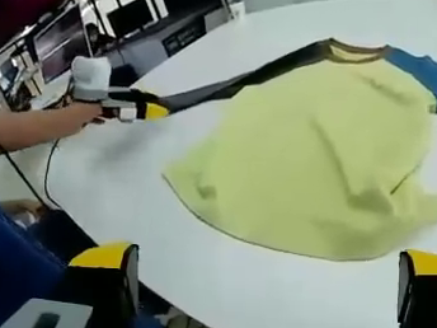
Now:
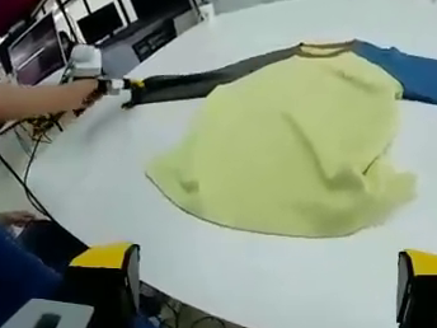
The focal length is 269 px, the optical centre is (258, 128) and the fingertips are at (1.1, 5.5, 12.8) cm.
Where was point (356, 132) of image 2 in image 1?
[385, 146]
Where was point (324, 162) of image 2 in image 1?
[350, 176]
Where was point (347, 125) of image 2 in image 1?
[377, 137]
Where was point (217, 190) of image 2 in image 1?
[236, 198]
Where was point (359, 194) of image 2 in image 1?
[386, 216]
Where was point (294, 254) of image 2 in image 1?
[311, 276]
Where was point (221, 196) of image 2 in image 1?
[240, 205]
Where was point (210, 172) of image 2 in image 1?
[230, 178]
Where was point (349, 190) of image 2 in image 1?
[376, 211]
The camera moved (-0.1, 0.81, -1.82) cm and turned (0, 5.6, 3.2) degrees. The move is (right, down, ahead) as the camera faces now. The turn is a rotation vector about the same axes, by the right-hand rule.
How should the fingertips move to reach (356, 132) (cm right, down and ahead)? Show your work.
Same point in image 1: (385, 146)
Lens distortion: too large to triangulate
Estimated depth: about 30.7 cm
Right of the camera: about 11.6 cm
Down from the camera: about 0.5 cm
Offset = (right, down, depth) - fingertips = (11.6, 0.5, 30.7) - (1.1, 5.5, 12.8) = (10.5, -5.0, 17.9) cm
Between the fingers? no
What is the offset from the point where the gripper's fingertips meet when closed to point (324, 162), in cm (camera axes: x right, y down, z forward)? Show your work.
Same point in image 1: (350, 176)
Lens distortion: small
With the camera's turn undone = (350, 176) rotated by (0, -5.6, -3.2) degrees = (324, 170)
Disparity in y = 170 - 162 = 8 px, too small to triangulate
Estimated depth: about 28.2 cm
Right of the camera = (x - centre x) * depth / focal length = (324 - 258) * 28.2 / 269 = 6.9 cm
Down from the camera = (y - centre y) * depth / focal length = (162 - 128) * 28.2 / 269 = 3.6 cm
Offset = (right, down, depth) - fingertips = (6.9, 3.6, 28.2) - (1.1, 5.5, 12.8) = (5.8, -1.9, 15.4) cm
Between the fingers? no
